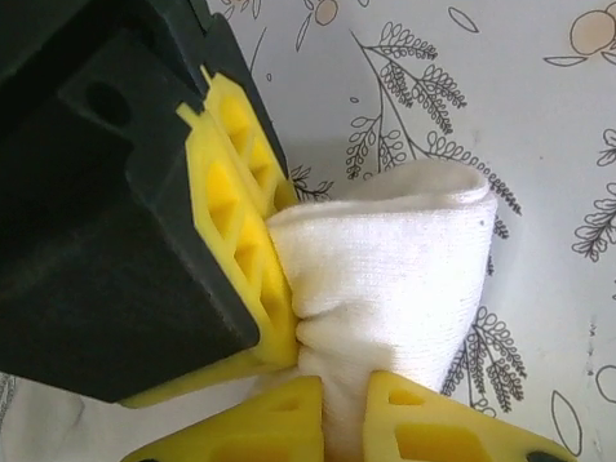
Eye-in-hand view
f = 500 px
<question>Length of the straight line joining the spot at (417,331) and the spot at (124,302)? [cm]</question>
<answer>5.0</answer>
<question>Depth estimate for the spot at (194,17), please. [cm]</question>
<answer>8.3</answer>
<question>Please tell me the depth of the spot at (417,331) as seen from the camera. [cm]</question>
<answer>9.0</answer>
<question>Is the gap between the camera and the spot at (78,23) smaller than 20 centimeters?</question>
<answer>Yes</answer>
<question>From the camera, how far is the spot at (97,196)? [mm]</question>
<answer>63</answer>
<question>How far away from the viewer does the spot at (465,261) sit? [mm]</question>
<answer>89</answer>
